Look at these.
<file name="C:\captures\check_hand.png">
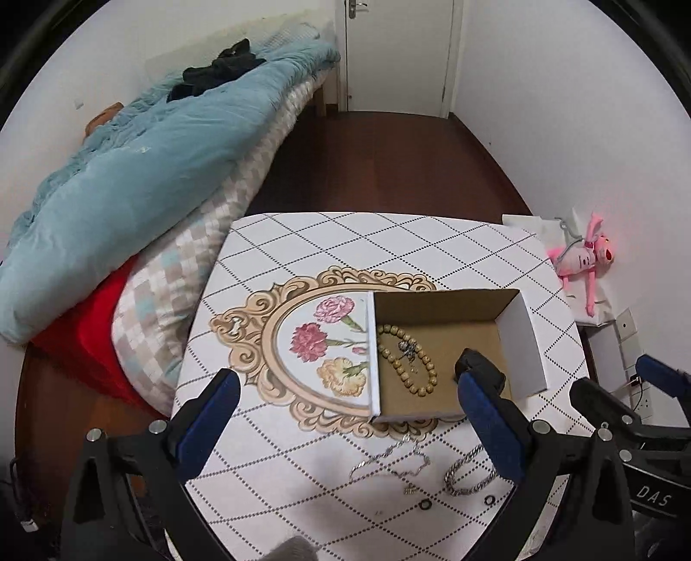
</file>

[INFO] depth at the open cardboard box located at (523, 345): 9.7 in
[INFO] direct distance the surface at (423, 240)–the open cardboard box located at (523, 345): 8.6 in
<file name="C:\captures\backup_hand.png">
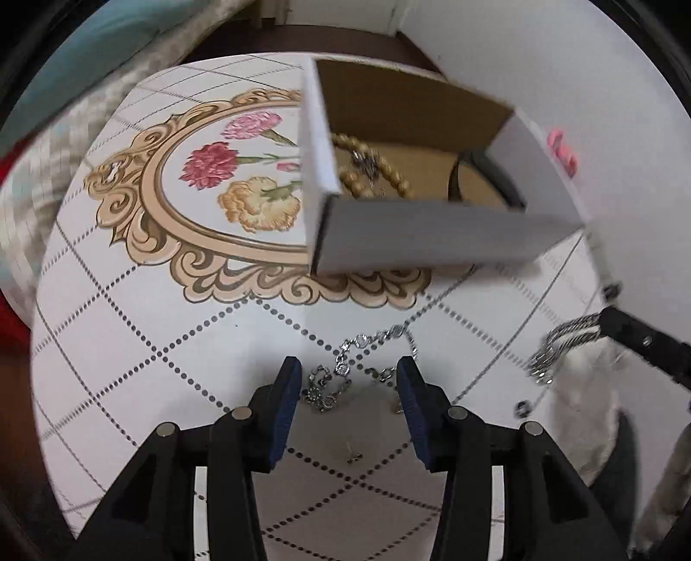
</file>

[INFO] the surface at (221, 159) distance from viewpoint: 6.3 in
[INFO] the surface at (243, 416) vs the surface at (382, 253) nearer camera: the surface at (243, 416)
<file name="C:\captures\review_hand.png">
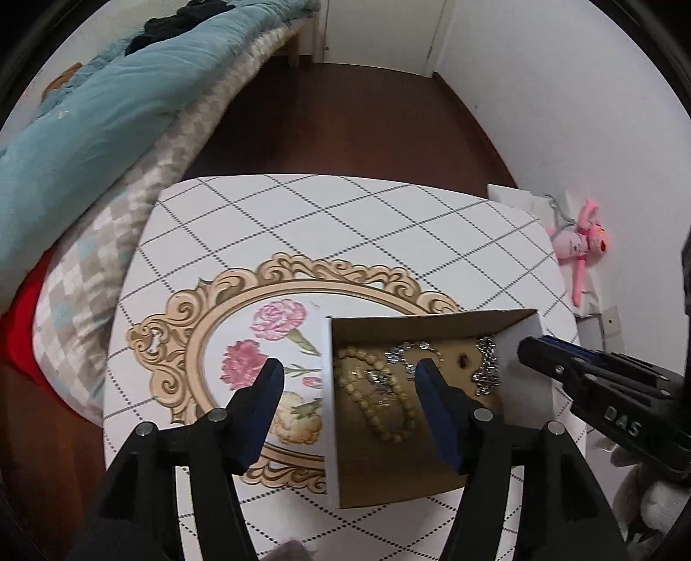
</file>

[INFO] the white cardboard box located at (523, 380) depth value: 7.5 in
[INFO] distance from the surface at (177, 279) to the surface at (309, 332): 5.8 in
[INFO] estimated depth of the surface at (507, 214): 12.7 in
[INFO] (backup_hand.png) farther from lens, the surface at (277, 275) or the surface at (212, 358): the surface at (277, 275)
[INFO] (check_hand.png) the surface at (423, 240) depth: 15.5 in
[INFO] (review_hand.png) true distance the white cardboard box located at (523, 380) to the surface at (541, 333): 1.9 in
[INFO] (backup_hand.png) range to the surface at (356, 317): 5.7 in
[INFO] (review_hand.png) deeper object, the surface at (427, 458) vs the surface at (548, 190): the surface at (548, 190)
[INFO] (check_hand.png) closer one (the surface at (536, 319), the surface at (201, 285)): the surface at (536, 319)
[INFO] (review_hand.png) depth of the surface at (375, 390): 8.3 in
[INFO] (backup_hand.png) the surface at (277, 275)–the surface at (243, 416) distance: 3.3 in
